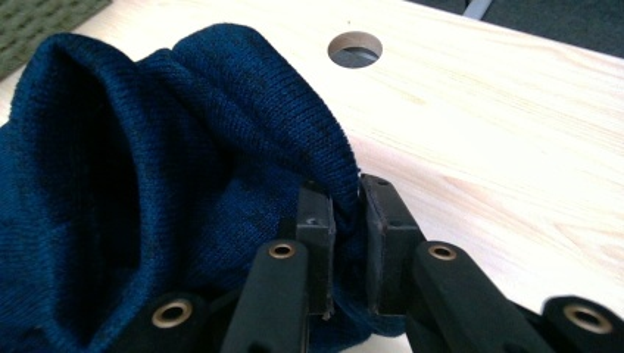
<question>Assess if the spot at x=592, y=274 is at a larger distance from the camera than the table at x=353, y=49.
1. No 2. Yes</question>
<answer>1. No</answer>
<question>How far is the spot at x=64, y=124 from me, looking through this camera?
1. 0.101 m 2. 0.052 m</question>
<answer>1. 0.101 m</answer>
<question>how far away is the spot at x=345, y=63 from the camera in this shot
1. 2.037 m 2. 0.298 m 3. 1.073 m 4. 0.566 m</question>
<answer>2. 0.298 m</answer>
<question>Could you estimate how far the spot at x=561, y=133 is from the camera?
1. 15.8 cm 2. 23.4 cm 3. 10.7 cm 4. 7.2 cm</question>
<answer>2. 23.4 cm</answer>
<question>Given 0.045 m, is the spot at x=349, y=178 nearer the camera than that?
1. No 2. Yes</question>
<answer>1. No</answer>
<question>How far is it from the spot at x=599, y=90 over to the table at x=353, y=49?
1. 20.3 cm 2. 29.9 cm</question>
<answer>1. 20.3 cm</answer>
